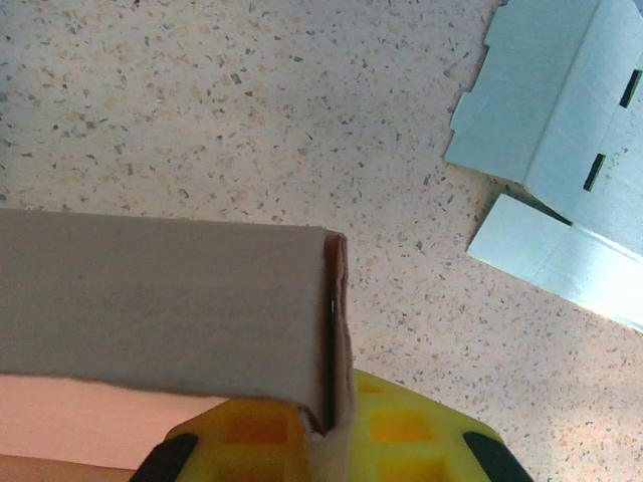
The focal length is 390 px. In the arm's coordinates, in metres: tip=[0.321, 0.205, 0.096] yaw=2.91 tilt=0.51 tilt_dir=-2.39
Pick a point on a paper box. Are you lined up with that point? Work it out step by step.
Paper box: pixel (153, 308)
Where the gripper would land: (271, 316)
Offset right in the picture ≈ -0.036 m
Offset up in the picture ≈ 0.025 m
Picture right, in the arm's axes = (cos(yaw), sin(yaw)) = (cos(2.91), sin(2.91)) = (-0.973, 0.230)
Picture up, in the arm's axes = (-sin(yaw), cos(yaw)) = (-0.230, -0.973)
Move = offset right × picture right + offset up × picture up = -0.036 × (-0.973, 0.230) + 0.025 × (-0.230, -0.973) = (0.029, -0.033) m
Target = tip + move = (0.321, 0.205) + (0.029, -0.033) = (0.350, 0.172) m
Distance to move = √(0.029² + (-0.033)²) = 0.044 m
Lined up (within 0.02 m)? 0.044 ≥ 0.02, so no
